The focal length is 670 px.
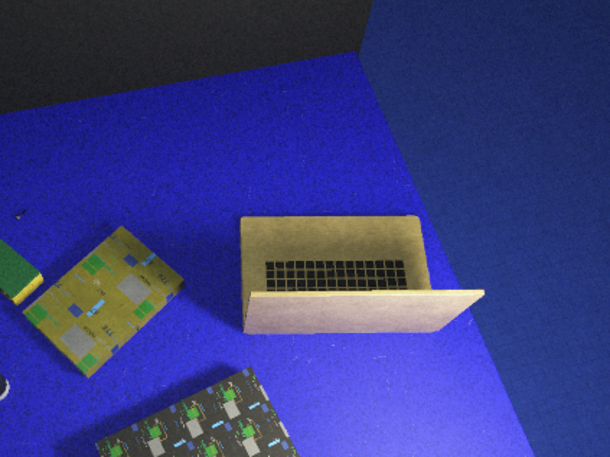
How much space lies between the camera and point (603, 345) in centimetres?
200.7

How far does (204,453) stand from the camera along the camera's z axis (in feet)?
3.419

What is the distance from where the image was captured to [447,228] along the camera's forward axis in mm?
2137

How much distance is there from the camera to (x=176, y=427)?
1056 millimetres

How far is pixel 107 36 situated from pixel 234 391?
0.727 meters

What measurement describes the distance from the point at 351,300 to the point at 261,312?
0.146m

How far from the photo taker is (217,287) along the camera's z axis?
1.246 m

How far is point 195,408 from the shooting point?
3.526 ft

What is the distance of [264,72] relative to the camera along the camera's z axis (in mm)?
1515

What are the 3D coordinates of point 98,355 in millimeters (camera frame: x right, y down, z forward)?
(-357, 220, 1122)

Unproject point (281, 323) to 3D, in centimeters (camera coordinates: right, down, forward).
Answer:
(-4.1, 16.4, 115.1)

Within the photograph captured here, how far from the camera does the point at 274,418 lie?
1.085 meters

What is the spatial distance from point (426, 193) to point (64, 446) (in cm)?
144.5
